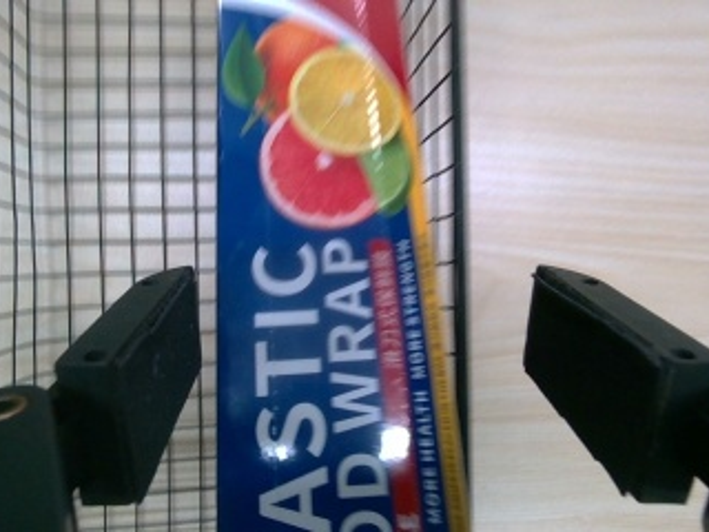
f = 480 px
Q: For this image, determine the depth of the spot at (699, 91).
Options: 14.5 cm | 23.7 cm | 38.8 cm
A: 23.7 cm
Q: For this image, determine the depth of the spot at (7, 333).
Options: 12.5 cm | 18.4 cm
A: 18.4 cm
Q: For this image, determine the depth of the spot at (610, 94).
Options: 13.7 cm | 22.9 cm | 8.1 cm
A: 22.9 cm
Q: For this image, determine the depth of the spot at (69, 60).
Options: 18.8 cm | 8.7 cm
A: 18.8 cm
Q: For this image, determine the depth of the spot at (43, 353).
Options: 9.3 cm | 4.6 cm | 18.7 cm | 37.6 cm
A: 18.7 cm
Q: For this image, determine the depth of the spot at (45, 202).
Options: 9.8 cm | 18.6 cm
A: 18.6 cm
